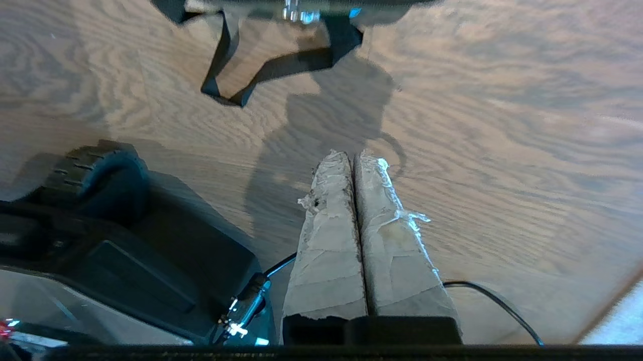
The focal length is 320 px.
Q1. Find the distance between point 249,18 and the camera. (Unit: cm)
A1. 37.9 cm

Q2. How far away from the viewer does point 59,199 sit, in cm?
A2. 40.7 cm

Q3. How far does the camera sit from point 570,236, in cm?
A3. 47.9 cm

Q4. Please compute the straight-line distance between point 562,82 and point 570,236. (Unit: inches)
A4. 9.6 in

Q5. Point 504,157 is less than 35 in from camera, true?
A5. yes

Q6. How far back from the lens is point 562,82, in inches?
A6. 14.4 in

